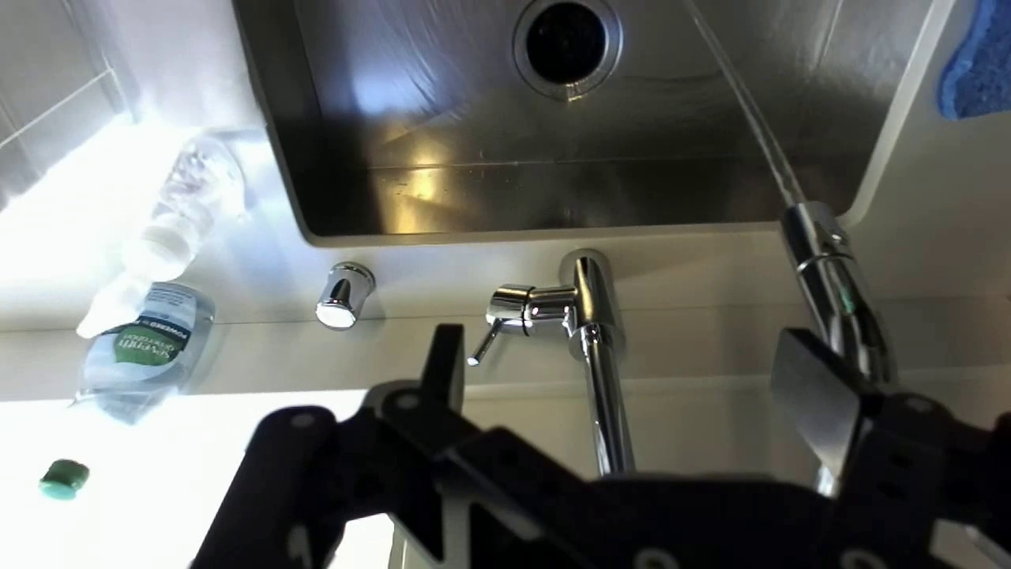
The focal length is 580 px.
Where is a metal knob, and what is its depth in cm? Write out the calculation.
Location: (345, 296)
Edges: (328, 327), (360, 264)
Apparent span = √((360 - 328)² + (327 - 264)²) = 71 px
True span ≈ 7.1 cm
Depth = focal length × true span / apparent span = 580 × 7.1 / 71 = 58.0 cm
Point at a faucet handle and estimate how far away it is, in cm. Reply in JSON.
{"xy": [485, 344], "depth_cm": 53.4}
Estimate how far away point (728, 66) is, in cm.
63.3
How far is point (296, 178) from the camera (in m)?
0.567
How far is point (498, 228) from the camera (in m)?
0.615
